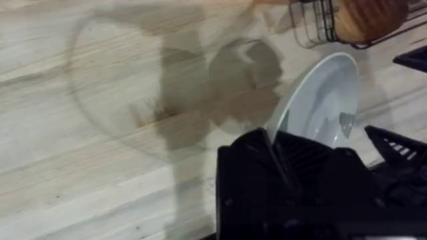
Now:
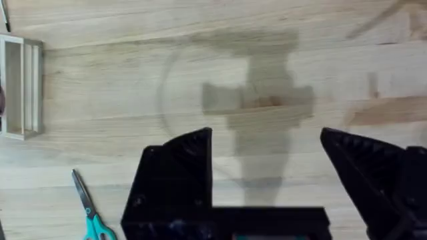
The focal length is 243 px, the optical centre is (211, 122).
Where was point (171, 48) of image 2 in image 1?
[42, 83]
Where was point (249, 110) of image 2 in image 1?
[148, 126]
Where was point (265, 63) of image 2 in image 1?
[151, 79]
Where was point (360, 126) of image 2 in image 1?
[248, 115]
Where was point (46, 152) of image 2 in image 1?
out of view
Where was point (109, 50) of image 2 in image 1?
out of view
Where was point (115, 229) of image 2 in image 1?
out of view
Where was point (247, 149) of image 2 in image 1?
[157, 162]
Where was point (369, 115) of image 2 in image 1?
[253, 104]
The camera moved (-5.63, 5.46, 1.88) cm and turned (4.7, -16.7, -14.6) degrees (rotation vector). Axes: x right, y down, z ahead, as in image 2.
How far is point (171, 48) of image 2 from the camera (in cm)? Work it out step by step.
Same point in image 1: (42, 83)
Lens distortion: small
With the camera's turn undone = (42, 83) rotated by (-4.7, 16.7, 14.6) degrees = (143, 80)
Parallax in y = 80 - 48 = 32 px
Pixels from centre = 80 - 122 = -42 px
Depth = (focal length * move down - pixels from centre * move ahead) / parallax = (243 * 5.46 - (-42) * 1.88) / 32 = (1326.78 - (-78.96)) / 32 = 1405.74 / 32 = 43.9 cm
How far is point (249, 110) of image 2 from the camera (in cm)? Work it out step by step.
Same point in image 1: (148, 126)
Lens distortion: small
With the camera's turn undone = (148, 126) rotated by (-4.7, 16.7, 14.6) degrees = (218, 139)
Parallax in x = 218 - 249 = -31 px
Pixels from centre = 218 - 211 = 7 px
Depth = (focal length * move right - pixels from centre * move ahead) / parallax = (243 * (-5.63) - 7 * 1.88) / (-31) = (-1368.09 - 13.16) / (-31) = -1381.25 / (-31) = 44.6 cm
